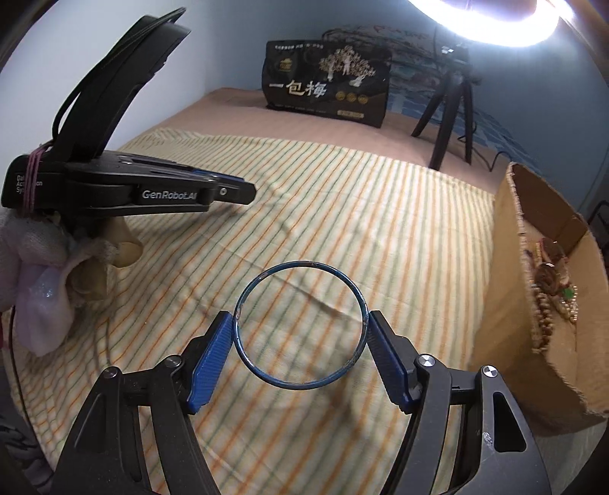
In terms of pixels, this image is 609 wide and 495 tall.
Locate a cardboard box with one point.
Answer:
[506, 289]

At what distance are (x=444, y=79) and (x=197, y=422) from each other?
46.2 cm

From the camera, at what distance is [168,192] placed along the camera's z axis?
0.091 meters

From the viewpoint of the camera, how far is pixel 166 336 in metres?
0.129

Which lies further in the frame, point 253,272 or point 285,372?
point 253,272

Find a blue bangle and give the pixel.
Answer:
(299,325)

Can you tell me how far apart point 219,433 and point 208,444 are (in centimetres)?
1.0

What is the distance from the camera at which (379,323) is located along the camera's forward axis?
101 mm

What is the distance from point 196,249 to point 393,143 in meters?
0.310

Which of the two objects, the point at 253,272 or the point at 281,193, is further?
the point at 281,193

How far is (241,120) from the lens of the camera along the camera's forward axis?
358 mm

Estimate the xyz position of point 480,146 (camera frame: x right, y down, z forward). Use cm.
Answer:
(40.4, -24.0, 36.6)

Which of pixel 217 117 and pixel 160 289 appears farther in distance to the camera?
pixel 217 117

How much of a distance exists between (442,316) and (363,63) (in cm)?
38.9

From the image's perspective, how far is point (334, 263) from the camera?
16.2 cm

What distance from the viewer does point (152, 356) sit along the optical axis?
0.119 metres

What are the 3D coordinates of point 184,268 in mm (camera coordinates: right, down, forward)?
(-86, 11, 161)

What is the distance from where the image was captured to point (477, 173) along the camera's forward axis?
0.918 ft

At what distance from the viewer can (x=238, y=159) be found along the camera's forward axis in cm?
25.9
